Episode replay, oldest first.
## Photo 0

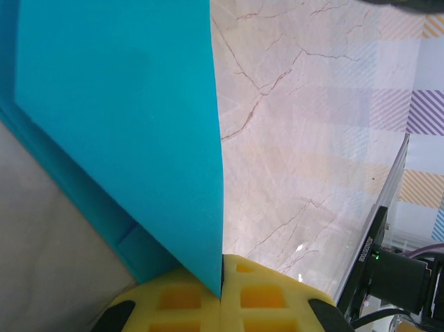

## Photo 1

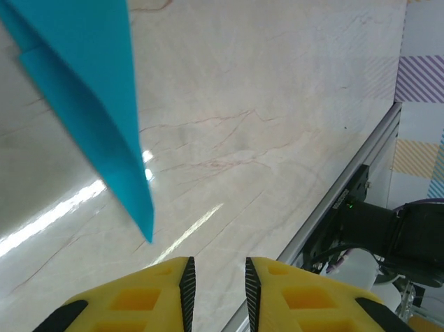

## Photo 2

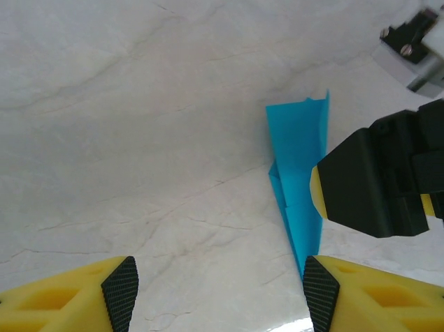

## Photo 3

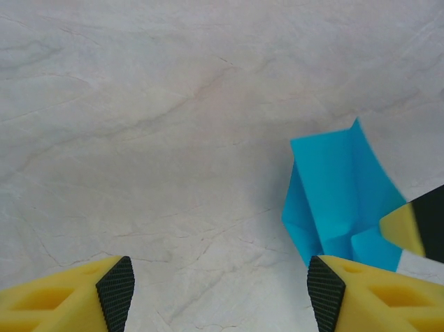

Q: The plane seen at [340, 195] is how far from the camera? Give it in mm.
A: ~235 mm
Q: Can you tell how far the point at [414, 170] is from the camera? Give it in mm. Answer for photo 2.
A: ~133 mm
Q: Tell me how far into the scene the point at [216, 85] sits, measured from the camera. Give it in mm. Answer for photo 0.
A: ~80 mm
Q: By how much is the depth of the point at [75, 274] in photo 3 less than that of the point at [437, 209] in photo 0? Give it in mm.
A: 519 mm
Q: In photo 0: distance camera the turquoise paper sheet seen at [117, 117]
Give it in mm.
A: ~54 mm
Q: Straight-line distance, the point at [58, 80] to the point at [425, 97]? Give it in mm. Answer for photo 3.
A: ~474 mm
